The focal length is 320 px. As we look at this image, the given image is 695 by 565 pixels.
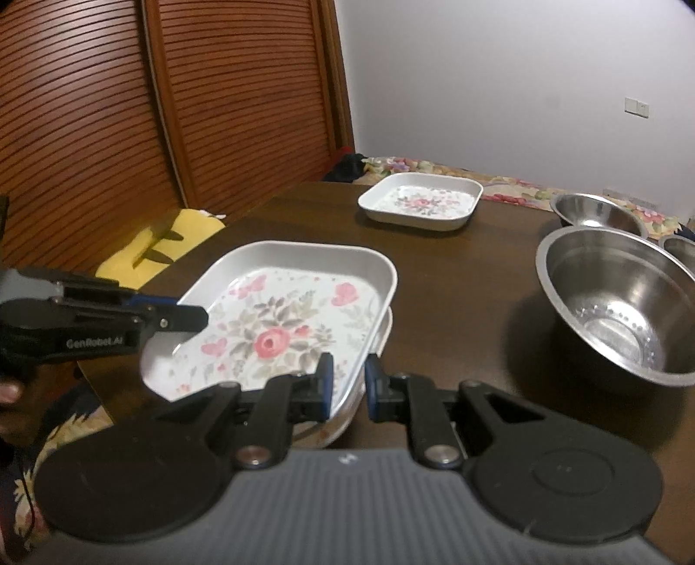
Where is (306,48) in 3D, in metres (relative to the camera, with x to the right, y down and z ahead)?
(-0.165, -0.910, 0.988)

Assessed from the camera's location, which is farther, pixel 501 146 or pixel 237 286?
pixel 501 146

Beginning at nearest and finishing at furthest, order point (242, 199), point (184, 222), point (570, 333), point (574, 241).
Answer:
point (570, 333), point (574, 241), point (184, 222), point (242, 199)

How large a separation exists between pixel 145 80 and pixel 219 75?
232 millimetres

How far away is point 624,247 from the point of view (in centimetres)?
21.0

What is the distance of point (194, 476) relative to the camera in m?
0.05

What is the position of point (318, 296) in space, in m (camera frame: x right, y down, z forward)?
(-0.019, 0.008, 0.204)

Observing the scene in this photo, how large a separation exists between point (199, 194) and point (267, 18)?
0.67 metres

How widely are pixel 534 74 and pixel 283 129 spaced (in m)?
1.53

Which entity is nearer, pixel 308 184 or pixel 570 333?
pixel 570 333

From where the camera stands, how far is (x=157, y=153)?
0.70 meters

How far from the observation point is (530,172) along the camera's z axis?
68.48 inches

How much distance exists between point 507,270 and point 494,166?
1.92 metres

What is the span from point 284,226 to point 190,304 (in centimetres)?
24.9

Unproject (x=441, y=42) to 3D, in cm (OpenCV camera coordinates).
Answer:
(58.5, -152.5, 154.2)

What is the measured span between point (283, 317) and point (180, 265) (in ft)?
0.91

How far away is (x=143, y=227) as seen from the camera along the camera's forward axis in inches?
28.64

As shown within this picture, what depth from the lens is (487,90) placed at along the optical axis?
1.60m

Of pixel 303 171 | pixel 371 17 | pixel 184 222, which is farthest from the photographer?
pixel 371 17

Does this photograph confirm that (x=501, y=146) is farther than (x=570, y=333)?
Yes

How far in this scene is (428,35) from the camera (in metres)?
1.56

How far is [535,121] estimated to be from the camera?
1.53 meters

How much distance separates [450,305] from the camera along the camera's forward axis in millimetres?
266
